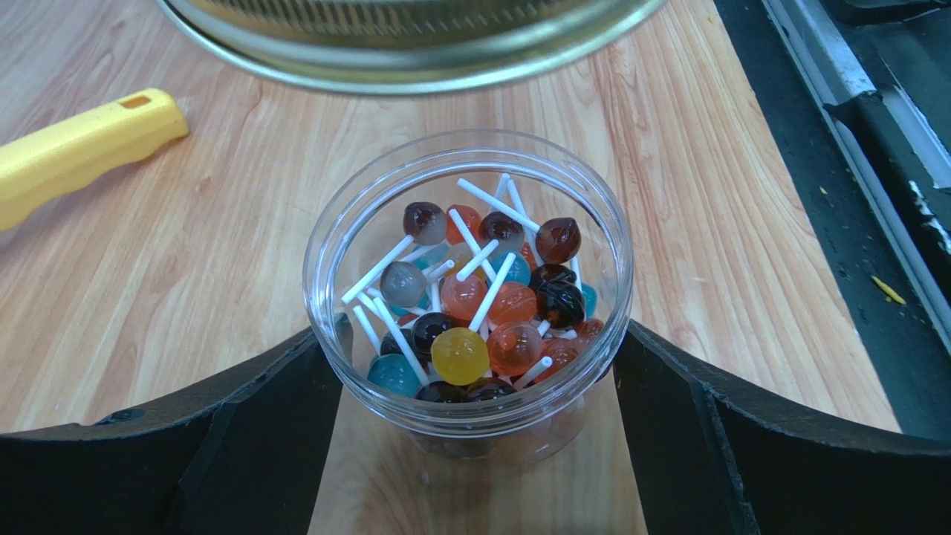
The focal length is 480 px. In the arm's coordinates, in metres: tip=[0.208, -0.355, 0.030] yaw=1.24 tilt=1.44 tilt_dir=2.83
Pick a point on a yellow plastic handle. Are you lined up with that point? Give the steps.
Yellow plastic handle: pixel (54, 160)
Going straight down, the gripper lands at: (480, 333)
Gap right in the image ≈ -0.185 m
Gap up in the image ≈ 0.087 m
Image right, in the arm's axes = (cos(yaw), sin(yaw)) = (cos(1.24), sin(1.24)) = (0.325, 0.946)
Image up, in the arm's axes = (-sin(yaw), cos(yaw)) = (-0.946, 0.325)
Move = gap right × image right + gap up × image up = -0.185 × (0.325, 0.946) + 0.087 × (-0.946, 0.325) = (-0.142, -0.147) m
Target = tip + move = (0.208, -0.355) + (-0.142, -0.147) = (0.066, -0.502) m
Length of the move = √((-0.142)² + (-0.147)²) = 0.204 m
Lined up (within 0.02 m)? 0.204 ≥ 0.02, so no
